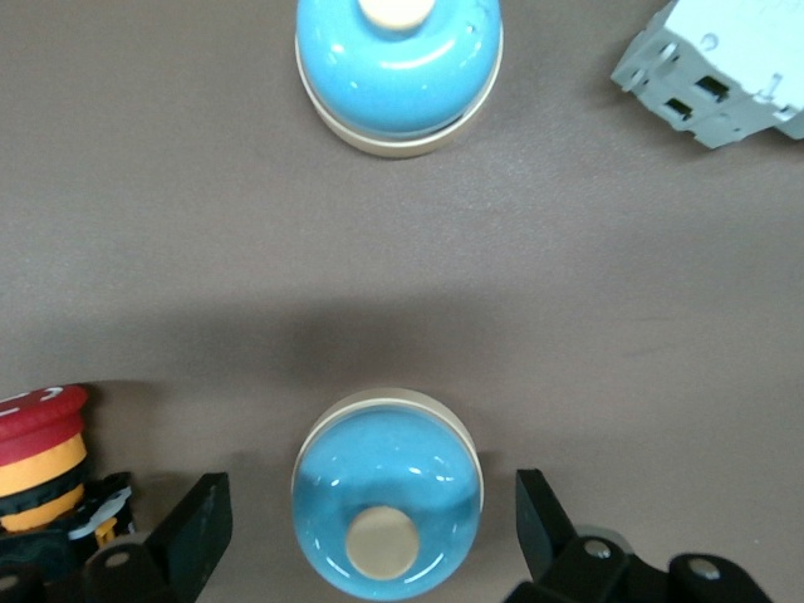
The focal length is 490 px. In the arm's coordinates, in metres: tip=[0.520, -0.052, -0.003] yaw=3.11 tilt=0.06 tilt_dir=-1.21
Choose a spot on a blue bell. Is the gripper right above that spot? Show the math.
Blue bell: pixel (386, 503)
Spot straight below the gripper: (372, 480)
Offset right in the picture ≈ 0.006 m
Offset up in the picture ≈ 0.006 m, after correcting for the viewing angle (in raw pixels, the point is below the landing spot)
Picture right, in the arm's axes = (cos(yaw), sin(yaw)) = (cos(3.11), sin(3.11)) = (-1.000, 0.032)
Picture up, in the arm's axes = (-sin(yaw), cos(yaw)) = (-0.032, -1.000)
Move = offset right × picture right + offset up × picture up = 0.006 × (-1.000, 0.032) + 0.006 × (-0.032, -1.000) = (-0.006, -0.006) m
New position = tip + move = (0.520, -0.052) + (-0.006, -0.006) = (0.514, -0.058) m
Distance to move = √((-0.006)² + (-0.006)²) = 0.008 m
Lined up (within 0.02 m)? 0.008 < 0.02, so yes
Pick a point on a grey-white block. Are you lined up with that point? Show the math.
Grey-white block: pixel (724, 82)
Spot straight below the gripper: (372, 480)
Offset right in the picture ≈ 0.098 m
Offset up in the picture ≈ 0.119 m
Picture right, in the arm's axes = (cos(yaw), sin(yaw)) = (cos(3.11), sin(3.11)) = (-1.000, 0.032)
Picture up, in the arm's axes = (-sin(yaw), cos(yaw)) = (-0.032, -1.000)
Move = offset right × picture right + offset up × picture up = 0.098 × (-1.000, 0.032) + 0.119 × (-0.032, -1.000) = (-0.102, -0.116) m
New position = tip + move = (0.520, -0.052) + (-0.102, -0.116) = (0.418, -0.168) m
Distance to move = √((-0.102)² + (-0.116)²) = 0.154 m
Lined up (within 0.02 m)? 0.154 ≥ 0.02, so no
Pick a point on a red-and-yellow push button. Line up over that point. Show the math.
Red-and-yellow push button: pixel (44, 457)
Spot straight below the gripper: (372, 480)
Offset right in the picture ≈ -0.096 m
Offset up in the picture ≈ 0.017 m
Picture right, in the arm's axes = (cos(yaw), sin(yaw)) = (cos(3.11), sin(3.11)) = (-1.000, 0.032)
Picture up, in the arm's axes = (-sin(yaw), cos(yaw)) = (-0.032, -1.000)
Move = offset right × picture right + offset up × picture up = -0.096 × (-1.000, 0.032) + 0.017 × (-0.032, -1.000) = (0.095, -0.020) m
New position = tip + move = (0.520, -0.052) + (0.095, -0.020) = (0.615, -0.072) m
Distance to move = √(0.095² + (-0.020)²) = 0.097 m
Already lined up (within 0.02 m)? 0.097 ≥ 0.02, so no
